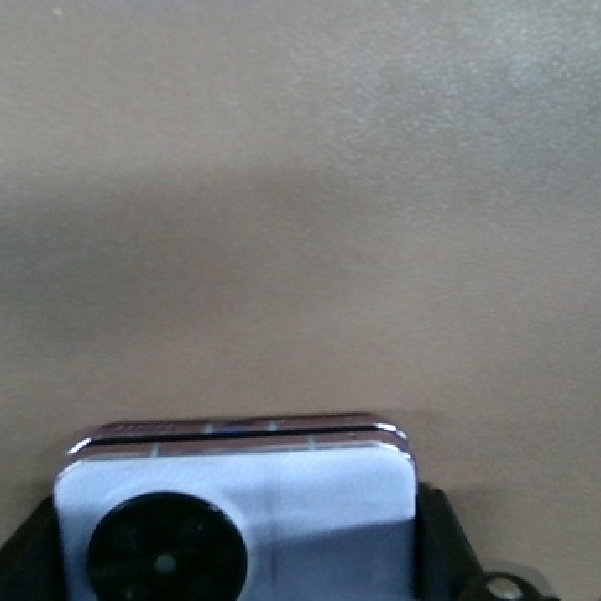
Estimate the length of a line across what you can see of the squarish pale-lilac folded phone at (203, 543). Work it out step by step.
Real size: about 6.9 cm
Edge pixels: (62, 543), (412, 543)
Apparent size = 412 - 62 = 350 px
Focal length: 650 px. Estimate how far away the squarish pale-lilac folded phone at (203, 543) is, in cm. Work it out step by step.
Depth = focal length * real size / apparent size = 650 * 6.9 / 350 = 12.8 cm
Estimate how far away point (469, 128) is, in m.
0.131
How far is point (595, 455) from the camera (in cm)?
14.4
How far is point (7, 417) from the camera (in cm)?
13.6
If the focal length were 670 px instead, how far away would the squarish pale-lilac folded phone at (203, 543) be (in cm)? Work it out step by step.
Depth = focal length * real size / apparent size = 670 * 6.9 / 350 = 13.2 cm
